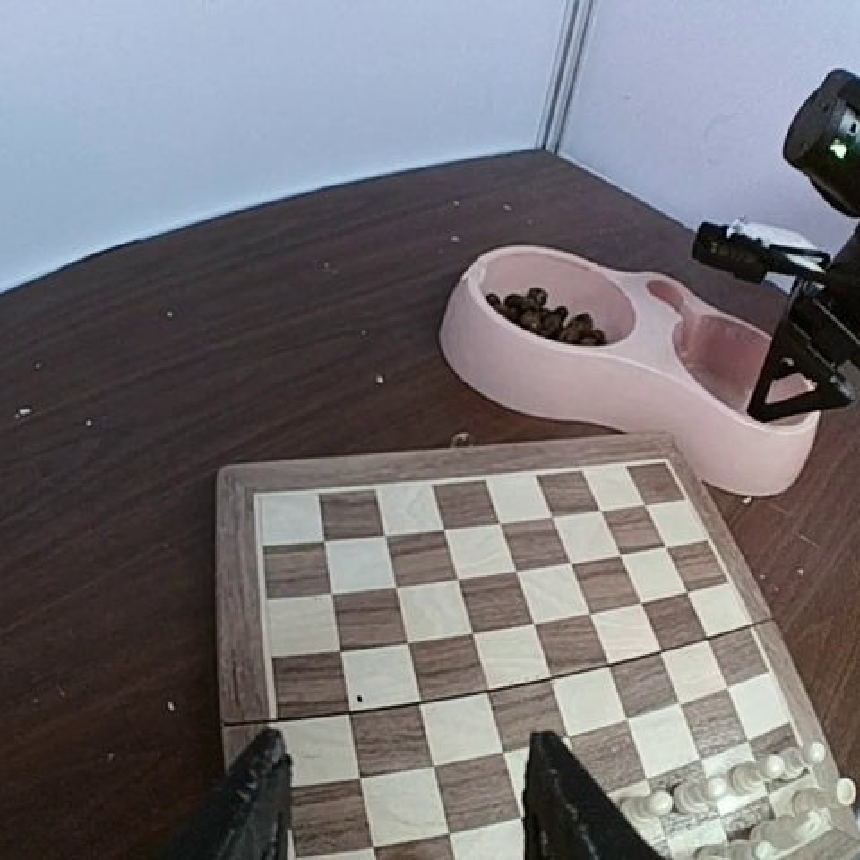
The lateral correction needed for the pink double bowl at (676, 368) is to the right.
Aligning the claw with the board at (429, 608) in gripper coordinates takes 0.010 m right and 0.096 m down.
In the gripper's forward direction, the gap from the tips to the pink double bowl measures 0.309 m.
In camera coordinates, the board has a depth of 0.276 m.
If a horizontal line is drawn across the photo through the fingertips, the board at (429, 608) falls above it.
